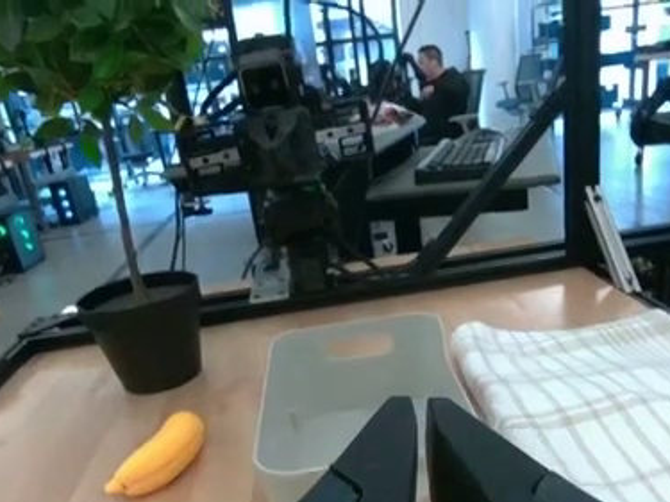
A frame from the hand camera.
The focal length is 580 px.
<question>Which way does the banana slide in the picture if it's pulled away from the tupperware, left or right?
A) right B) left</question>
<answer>B)</answer>
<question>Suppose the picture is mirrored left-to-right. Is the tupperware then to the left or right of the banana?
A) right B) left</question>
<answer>B)</answer>
